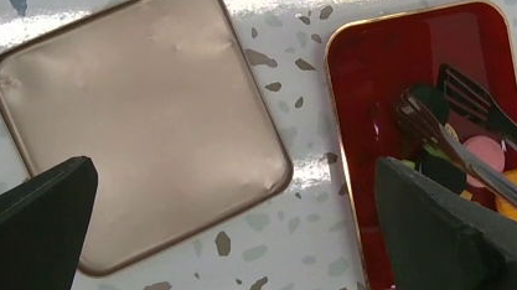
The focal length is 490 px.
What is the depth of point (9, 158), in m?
0.360
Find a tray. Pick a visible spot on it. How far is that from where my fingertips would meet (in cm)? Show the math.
Where the fingertips would meet: at (232, 167), depth ≈ 14.8 cm
Tray: at (143, 88), depth ≈ 37.5 cm
Forward = object depth - fingertip depth = 37.5 - 14.8 = 22.7 cm
Right of the fingertips ≈ -8.2 cm
Down from the fingertips ≈ -2.3 cm
Straight-line distance = √(forward² + right² + down²) = √(22.7² + (-8.2)² + (-2.3)²) = 24.2 cm
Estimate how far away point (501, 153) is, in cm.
42.2
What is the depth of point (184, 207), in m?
0.383
